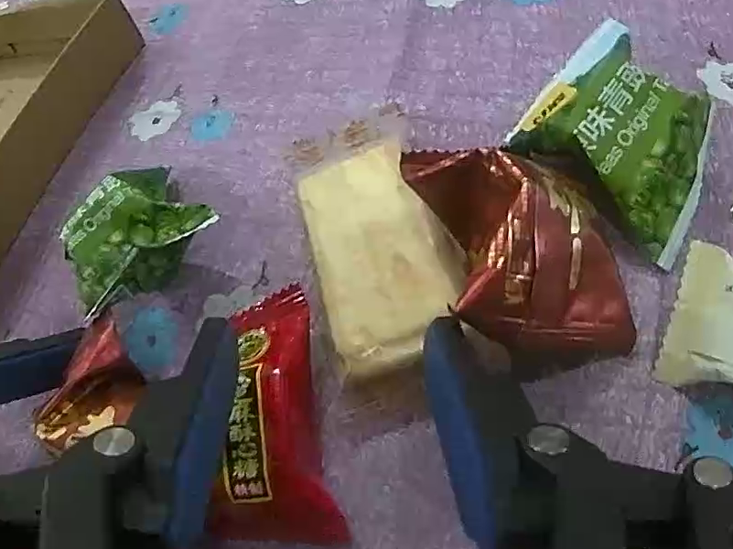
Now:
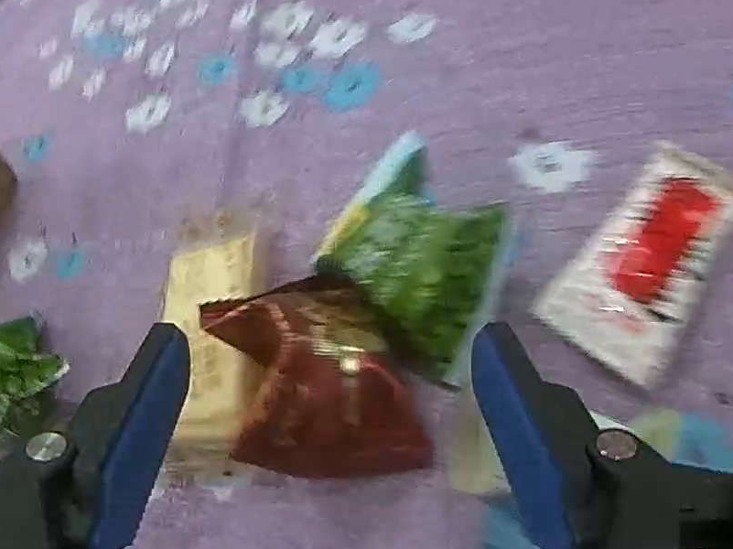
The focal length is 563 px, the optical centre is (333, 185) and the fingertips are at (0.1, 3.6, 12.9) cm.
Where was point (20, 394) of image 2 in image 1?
[150, 246]
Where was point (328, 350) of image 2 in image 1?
[560, 206]
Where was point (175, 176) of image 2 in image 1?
[340, 47]
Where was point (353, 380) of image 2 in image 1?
[579, 242]
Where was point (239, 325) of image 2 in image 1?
[451, 177]
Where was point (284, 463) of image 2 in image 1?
[503, 326]
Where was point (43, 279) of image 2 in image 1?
[174, 139]
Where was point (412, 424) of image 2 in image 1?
[620, 303]
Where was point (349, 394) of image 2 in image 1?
[574, 257]
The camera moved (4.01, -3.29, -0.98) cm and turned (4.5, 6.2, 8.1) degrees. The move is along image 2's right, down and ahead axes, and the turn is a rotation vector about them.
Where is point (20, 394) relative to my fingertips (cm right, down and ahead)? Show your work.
Same point in image 1: (150, 246)
Lens distortion: too large to triangulate
Depth by eye ≈ 16.3 cm
Right of the camera ≈ -10.8 cm
Down from the camera ≈ 7.2 cm
From the fingertips = (right, down, depth) − fingertips = (-10.8, 7.2, 16.3) − (0.1, 3.6, 12.9) = (-10.9, 3.6, 3.4) cm
Between the fingers? no
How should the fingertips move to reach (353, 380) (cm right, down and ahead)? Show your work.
Same point in image 1: (579, 242)
Lens distortion: too large to triangulate
Depth by eye ≈ 13.3 cm
Right of the camera ≈ 0.5 cm
Down from the camera ≈ 4.8 cm
From the fingertips = (right, down, depth) − fingertips = (0.5, 4.8, 13.3) − (0.1, 3.6, 12.9) = (0.4, 1.2, 0.4) cm
Between the fingers? maybe
